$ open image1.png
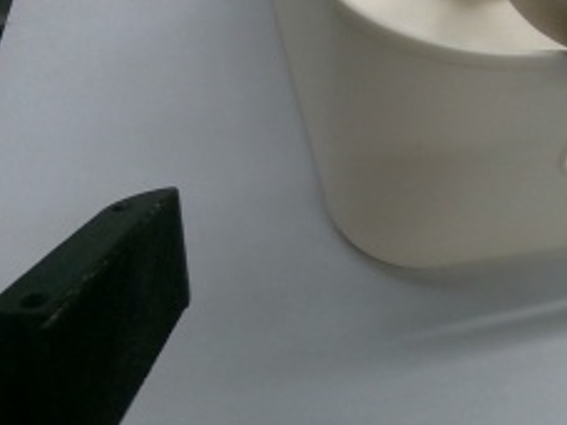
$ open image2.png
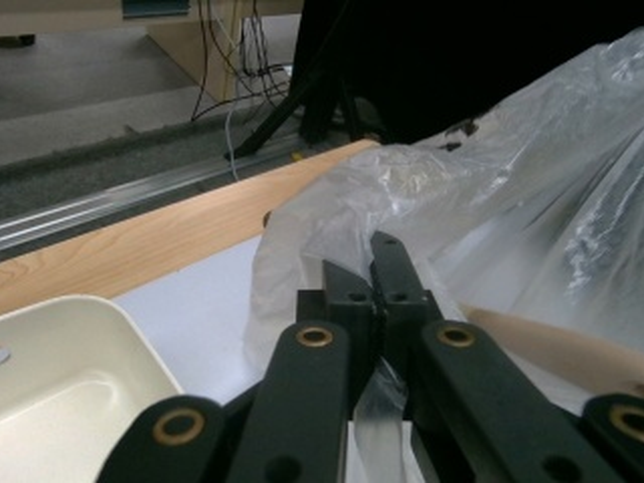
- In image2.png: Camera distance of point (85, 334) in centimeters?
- 28.7 cm.
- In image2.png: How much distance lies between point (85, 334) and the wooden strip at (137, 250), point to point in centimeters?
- 16.1 cm.
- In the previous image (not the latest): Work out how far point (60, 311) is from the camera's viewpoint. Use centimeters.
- 6.6 cm.
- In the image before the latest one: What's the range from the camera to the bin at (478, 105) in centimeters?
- 12.3 cm.
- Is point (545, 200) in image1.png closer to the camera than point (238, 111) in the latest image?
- Yes.
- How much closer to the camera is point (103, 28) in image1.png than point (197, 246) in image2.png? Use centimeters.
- 17.2 cm.
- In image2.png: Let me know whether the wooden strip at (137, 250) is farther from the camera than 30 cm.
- Yes.
